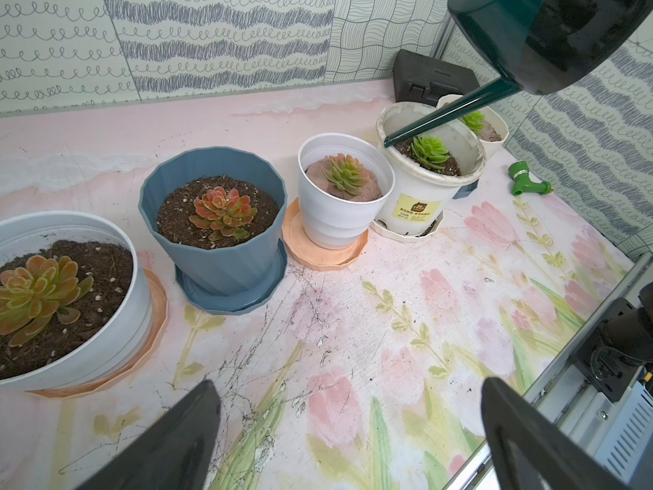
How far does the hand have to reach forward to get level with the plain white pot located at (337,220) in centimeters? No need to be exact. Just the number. 25
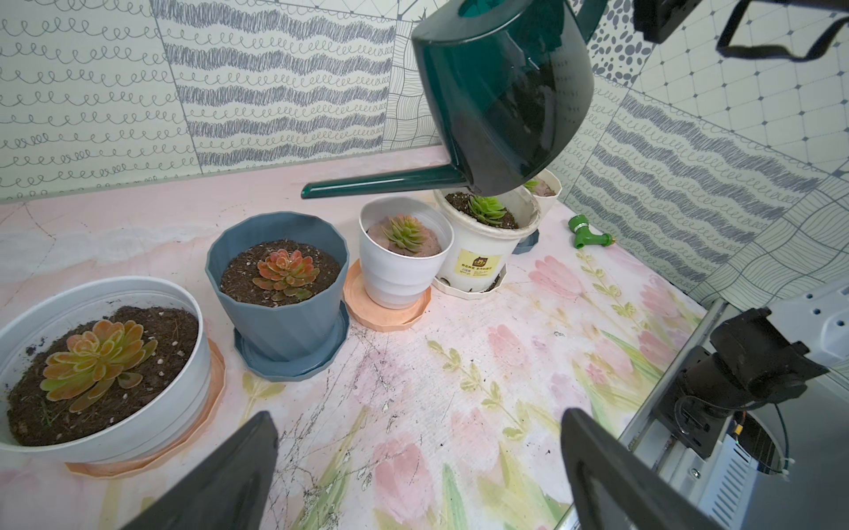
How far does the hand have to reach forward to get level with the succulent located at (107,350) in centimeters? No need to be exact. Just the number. 11
